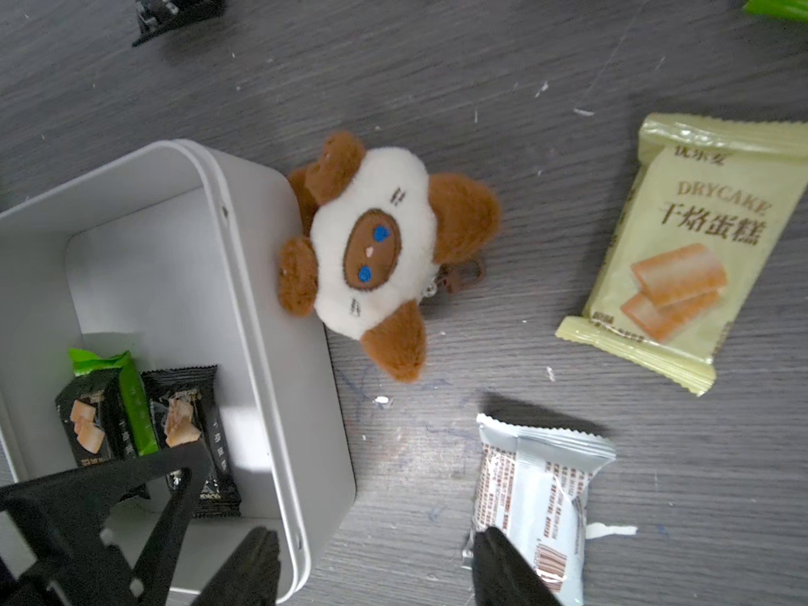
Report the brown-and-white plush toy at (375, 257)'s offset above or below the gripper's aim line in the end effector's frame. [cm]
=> The up/down move of the end effector in its own frame that lines it up with the brown-and-white plush toy at (375, 257) is 4.8 centimeters up.
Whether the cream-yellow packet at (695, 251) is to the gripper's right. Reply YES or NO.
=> YES.
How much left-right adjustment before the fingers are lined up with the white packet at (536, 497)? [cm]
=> In the left-right direction, the white packet at (536, 497) is displaced from the claw by 6.3 centimeters right.
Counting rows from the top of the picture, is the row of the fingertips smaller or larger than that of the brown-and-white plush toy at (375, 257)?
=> The row number is larger for the fingertips.
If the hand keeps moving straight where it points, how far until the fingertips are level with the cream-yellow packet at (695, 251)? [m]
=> The remaining forward travel before the fingers are even with the cream-yellow packet at (695, 251) is 0.064 meters.
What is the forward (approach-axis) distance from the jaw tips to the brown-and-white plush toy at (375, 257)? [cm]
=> Counting only the direction the gripper points, the brown-and-white plush toy at (375, 257) is ahead of the jaw tips by 7.7 centimeters.
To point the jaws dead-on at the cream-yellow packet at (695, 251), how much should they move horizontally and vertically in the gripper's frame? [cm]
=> The in-plane displacement from the gripper axis to the cream-yellow packet at (695, 251) amounts to 10.6 centimeters right and 5.4 centimeters up.
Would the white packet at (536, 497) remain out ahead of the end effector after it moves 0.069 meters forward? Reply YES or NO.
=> NO.
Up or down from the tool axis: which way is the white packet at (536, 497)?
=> In the gripper's own frame, pointing straight at the white packet at (536, 497) requires the gripper to move down.
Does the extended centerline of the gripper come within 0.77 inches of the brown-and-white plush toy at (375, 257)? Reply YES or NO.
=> NO.
